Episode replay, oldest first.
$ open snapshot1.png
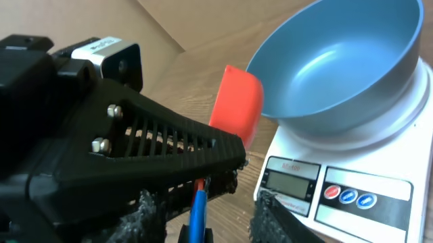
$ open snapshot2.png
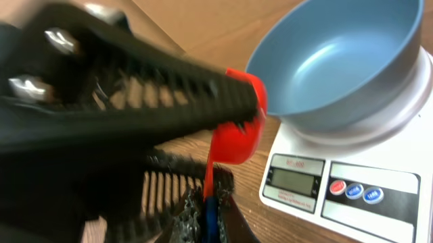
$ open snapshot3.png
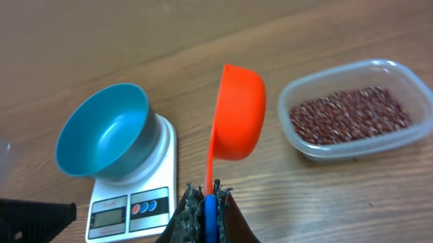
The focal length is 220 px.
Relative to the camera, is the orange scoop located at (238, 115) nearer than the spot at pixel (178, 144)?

Yep

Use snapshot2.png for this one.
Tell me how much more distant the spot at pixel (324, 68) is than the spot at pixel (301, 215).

5.0cm farther.

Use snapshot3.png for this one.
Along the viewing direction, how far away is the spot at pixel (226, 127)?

The depth is 11.8cm.

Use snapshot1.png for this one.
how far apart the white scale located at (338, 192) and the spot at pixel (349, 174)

Close to 2.0cm.

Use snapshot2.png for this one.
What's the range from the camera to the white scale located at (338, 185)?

Approximately 20.7cm.

